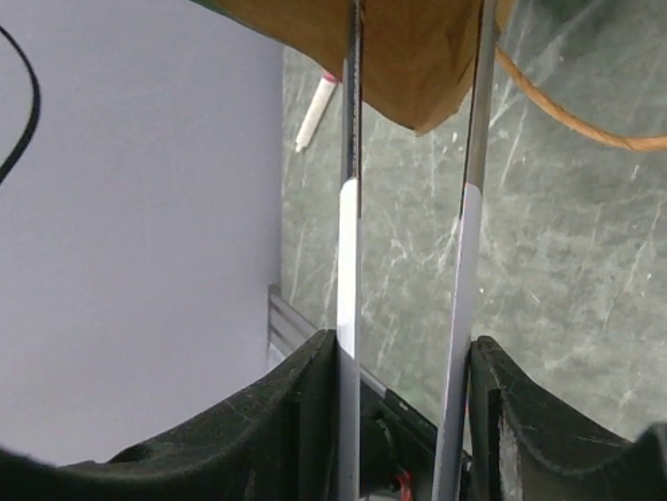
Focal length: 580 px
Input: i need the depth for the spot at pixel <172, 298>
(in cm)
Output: approx. 67.4 centimeters
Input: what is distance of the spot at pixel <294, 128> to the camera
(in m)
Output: approx. 0.622 meters
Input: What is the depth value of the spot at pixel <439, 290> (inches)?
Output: approx. 16.1 inches
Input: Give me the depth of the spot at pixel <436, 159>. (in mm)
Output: approx. 400 millimeters
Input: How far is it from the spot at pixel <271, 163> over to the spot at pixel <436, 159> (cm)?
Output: approx. 31.6 centimeters
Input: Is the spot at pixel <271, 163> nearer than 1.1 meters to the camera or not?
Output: yes
